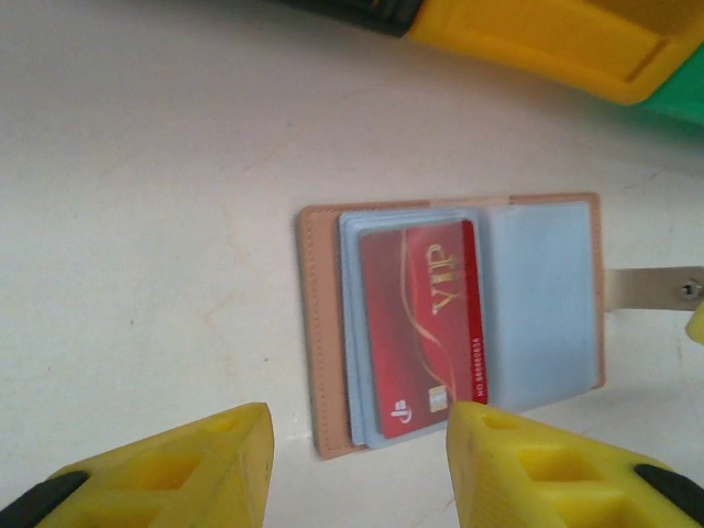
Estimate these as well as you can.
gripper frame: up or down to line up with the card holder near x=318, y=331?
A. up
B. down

B

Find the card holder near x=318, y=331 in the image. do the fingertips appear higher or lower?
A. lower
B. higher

A

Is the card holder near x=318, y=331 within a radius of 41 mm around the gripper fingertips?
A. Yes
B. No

B

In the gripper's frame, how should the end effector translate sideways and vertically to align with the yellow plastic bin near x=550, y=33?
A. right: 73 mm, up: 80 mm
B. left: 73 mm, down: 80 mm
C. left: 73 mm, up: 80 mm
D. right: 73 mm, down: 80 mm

A

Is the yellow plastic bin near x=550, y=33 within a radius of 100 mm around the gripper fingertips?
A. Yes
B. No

B

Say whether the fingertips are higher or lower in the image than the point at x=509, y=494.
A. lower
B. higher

B

